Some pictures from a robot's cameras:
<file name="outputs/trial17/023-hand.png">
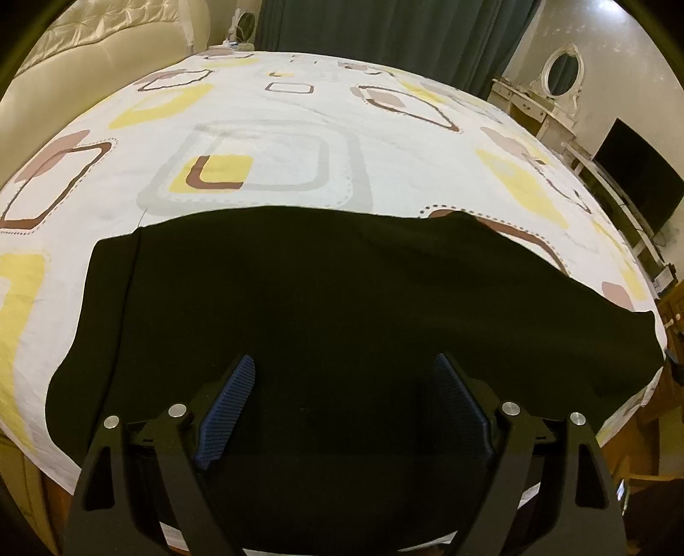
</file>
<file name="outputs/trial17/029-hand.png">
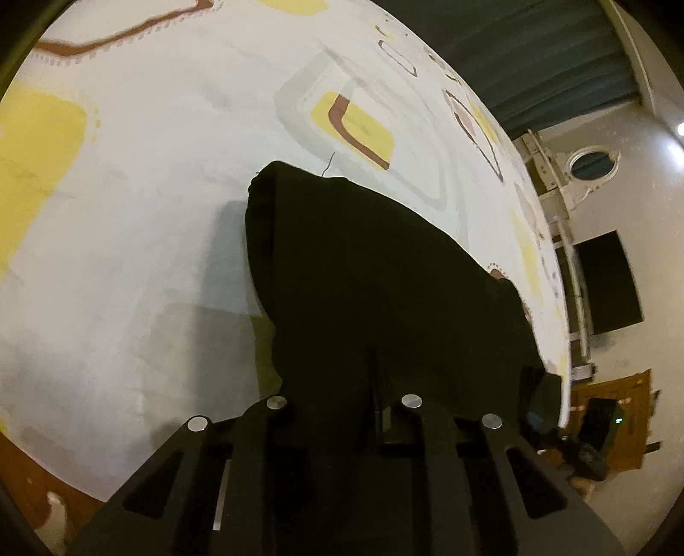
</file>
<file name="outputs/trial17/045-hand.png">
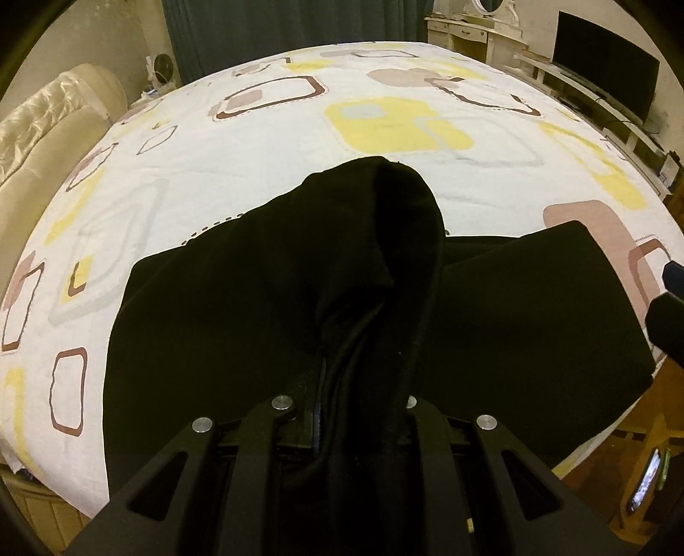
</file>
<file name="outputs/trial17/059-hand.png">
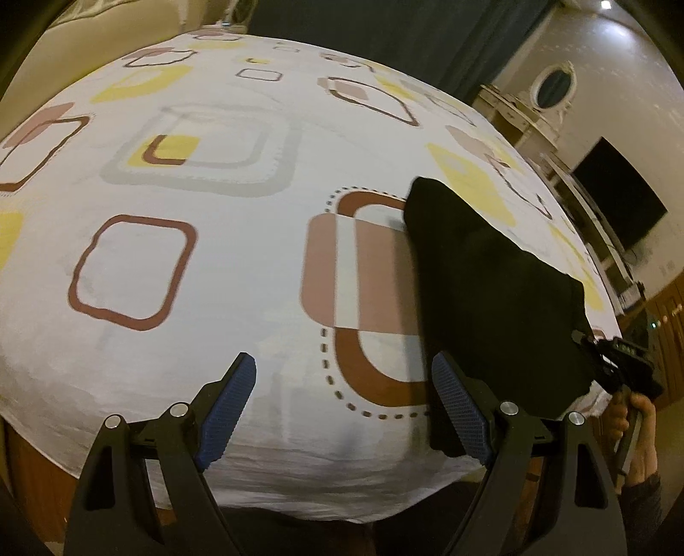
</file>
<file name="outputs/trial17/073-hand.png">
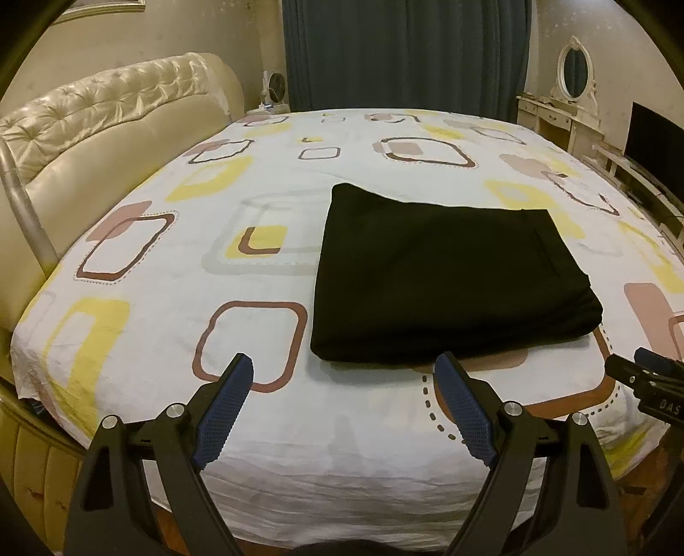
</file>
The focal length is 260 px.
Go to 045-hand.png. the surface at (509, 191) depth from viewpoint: 23 centimetres.
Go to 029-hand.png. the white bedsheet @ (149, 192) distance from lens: 9 centimetres.
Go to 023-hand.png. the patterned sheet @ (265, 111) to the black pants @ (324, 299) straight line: 37 centimetres.
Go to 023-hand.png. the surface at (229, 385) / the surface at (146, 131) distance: 43 centimetres.
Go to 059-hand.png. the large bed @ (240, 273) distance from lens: 18 centimetres.
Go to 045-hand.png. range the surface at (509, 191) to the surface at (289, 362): 27 centimetres.
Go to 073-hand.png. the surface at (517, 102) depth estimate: 195 centimetres.
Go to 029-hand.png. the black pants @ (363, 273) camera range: 13 centimetres.
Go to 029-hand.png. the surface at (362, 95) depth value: 23 centimetres.
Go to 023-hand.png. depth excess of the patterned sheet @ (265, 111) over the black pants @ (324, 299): 20 centimetres.
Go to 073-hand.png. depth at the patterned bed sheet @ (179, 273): 31 centimetres.
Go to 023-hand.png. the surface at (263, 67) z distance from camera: 60 centimetres.
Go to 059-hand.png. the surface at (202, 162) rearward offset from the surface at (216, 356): 8 centimetres.
